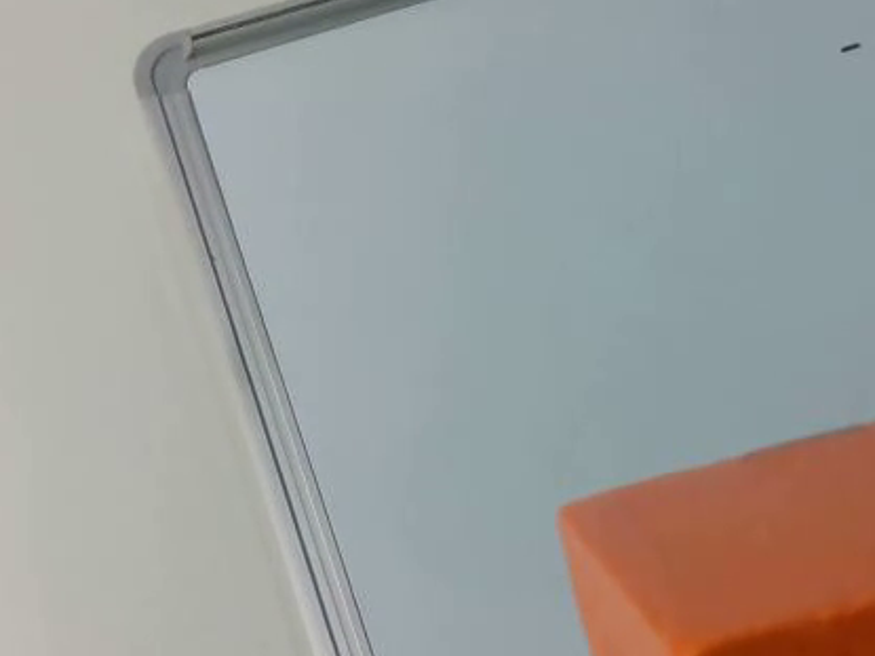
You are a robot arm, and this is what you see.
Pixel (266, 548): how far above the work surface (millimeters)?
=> 0
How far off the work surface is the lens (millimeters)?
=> 392
